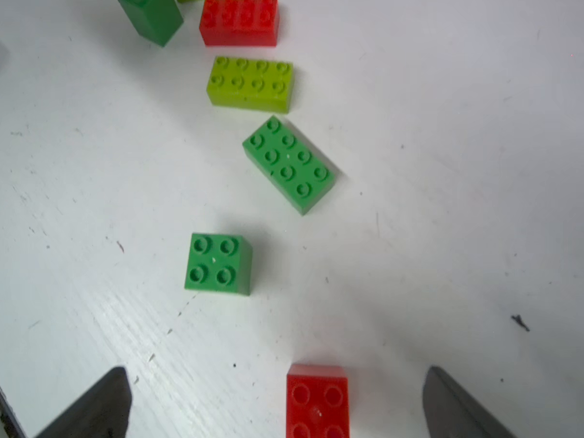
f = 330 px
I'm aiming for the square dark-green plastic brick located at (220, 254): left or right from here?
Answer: left
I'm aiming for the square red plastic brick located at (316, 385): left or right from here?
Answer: right
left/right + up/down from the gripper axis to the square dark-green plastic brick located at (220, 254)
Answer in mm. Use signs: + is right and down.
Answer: -31, 23
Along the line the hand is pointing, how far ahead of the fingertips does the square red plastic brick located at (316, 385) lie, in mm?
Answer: 48
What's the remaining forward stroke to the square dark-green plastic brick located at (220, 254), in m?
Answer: 0.095
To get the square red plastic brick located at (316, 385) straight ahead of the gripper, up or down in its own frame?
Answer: down
